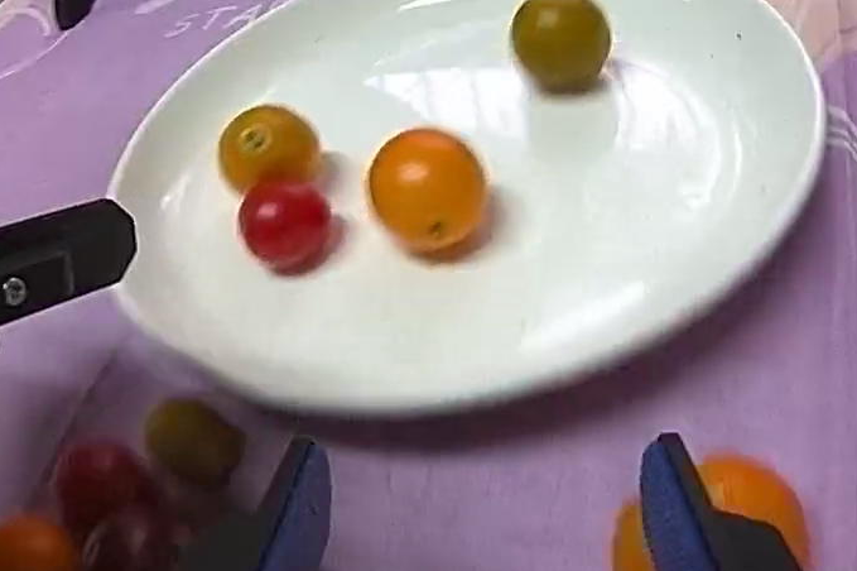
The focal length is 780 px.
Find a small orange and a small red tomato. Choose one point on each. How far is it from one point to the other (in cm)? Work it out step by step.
Small orange: at (427, 183), depth ≈ 22.4 cm
Small red tomato: at (287, 217), depth ≈ 24.0 cm
Gap in the image plane ≈ 4.7 cm
Depth gap = 24.0 − 22.4 = 1.6 cm
Straight-line distance = √(gap in the image plane² + depth gap²) = √(4.7² + 1.6²) = 5.0 cm
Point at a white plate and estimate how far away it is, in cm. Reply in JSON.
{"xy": [651, 190], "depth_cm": 25.2}
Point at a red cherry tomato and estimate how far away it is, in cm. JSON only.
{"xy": [97, 474], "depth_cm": 19.0}
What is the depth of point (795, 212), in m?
0.193
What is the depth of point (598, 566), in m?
0.174
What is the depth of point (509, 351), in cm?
21.4
